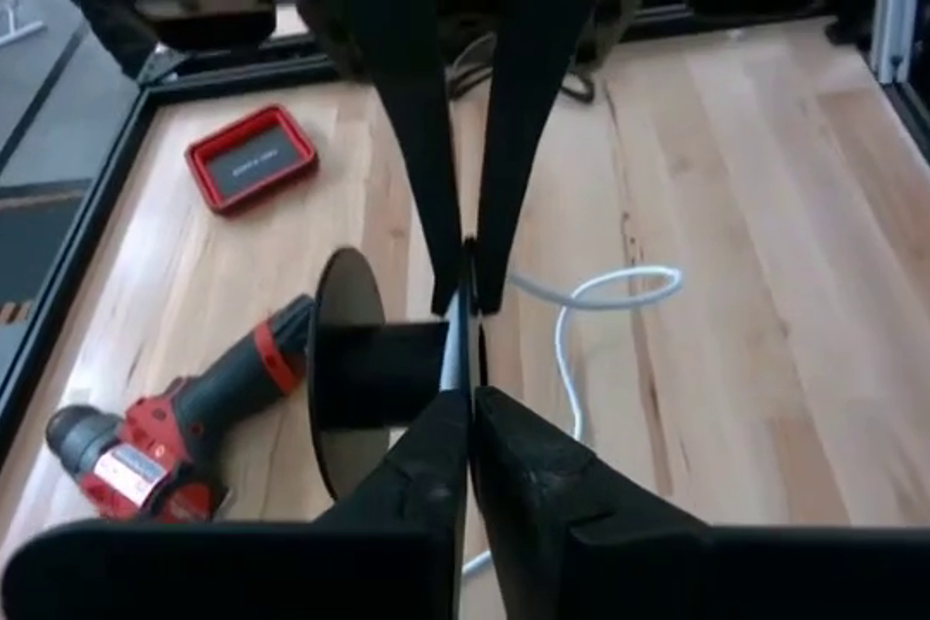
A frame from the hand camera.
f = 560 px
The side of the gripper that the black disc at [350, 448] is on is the left.
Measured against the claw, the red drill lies left.
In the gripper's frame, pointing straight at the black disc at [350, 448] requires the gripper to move down.
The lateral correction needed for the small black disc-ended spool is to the left.
